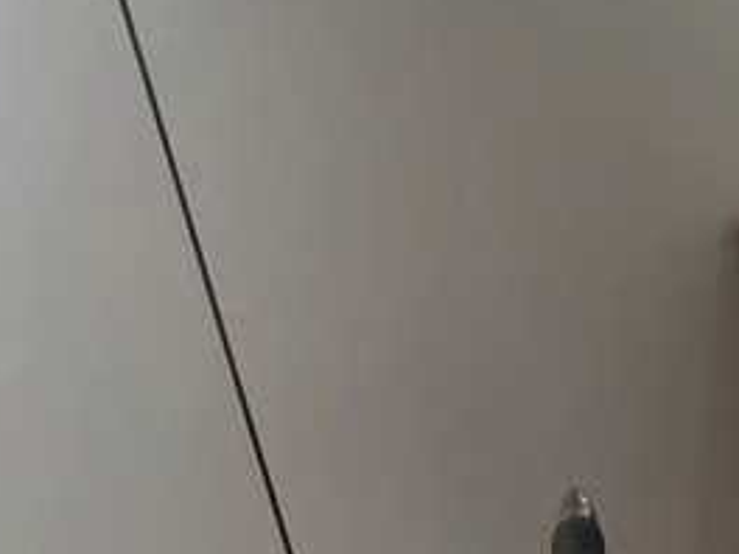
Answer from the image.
The vector from the surface at (706, 4) to the surface at (681, 365) has a length of 15.7 in.
The camera sees the surface at (667, 12) at a depth of 39.3 in.
The distance of the surface at (286, 68) from the surface at (667, 12) is about 18.4 in.
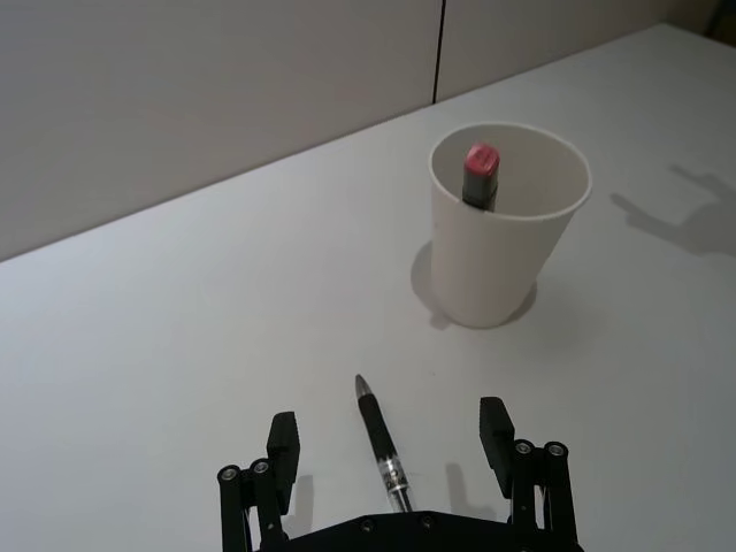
The vector from the surface at (150, 506) to the surface at (557, 382) has a length of 10.5 in.
The camera sees the pen at pixel (382, 443) at a depth of 11.0 in.
The distance of the pen at pixel (382, 443) from the surface at (644, 137) is about 19.5 in.
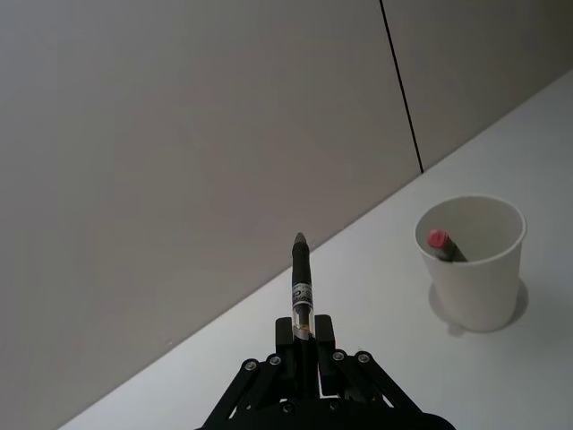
The vector from the surface at (354, 92) to the grey wall at pixel (179, 134) has a length of 9.3 in.
The camera sees the surface at (354, 92) at a depth of 18.5 in.
The distance of the surface at (534, 84) from the surface at (67, 70) is about 28.3 in.
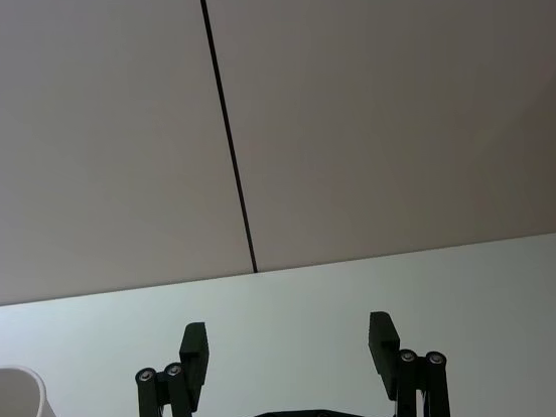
The vector from the pen holder at pixel (4, 414) to the surface at (534, 241) has a length of 21.3 in.
The camera sees the pen holder at pixel (4, 414) at a depth of 10.3 in.
The distance of the surface at (531, 193) from the surface at (293, 362) is about 12.6 in.
